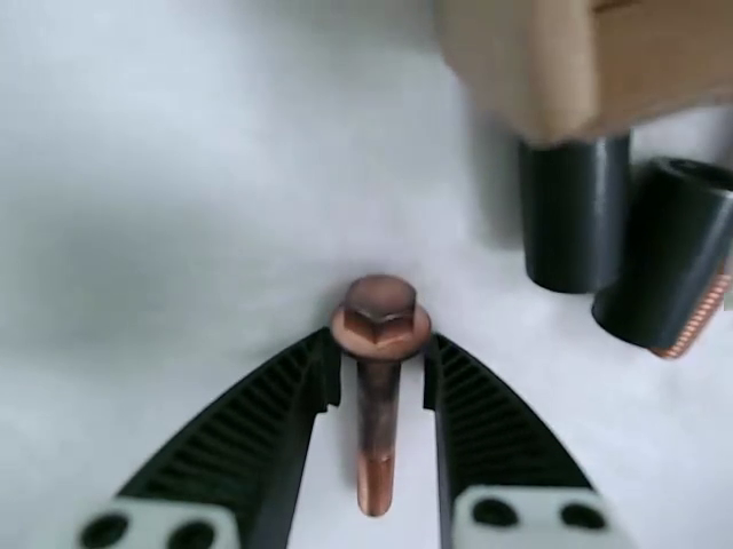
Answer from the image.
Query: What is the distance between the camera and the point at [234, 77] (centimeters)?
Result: 8.8
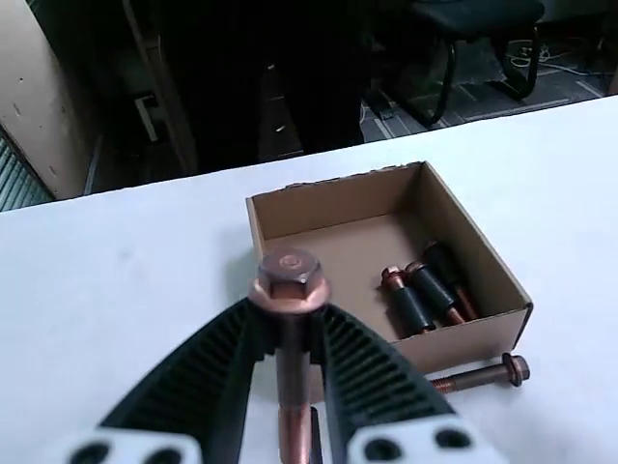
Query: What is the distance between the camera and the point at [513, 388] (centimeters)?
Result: 27.3
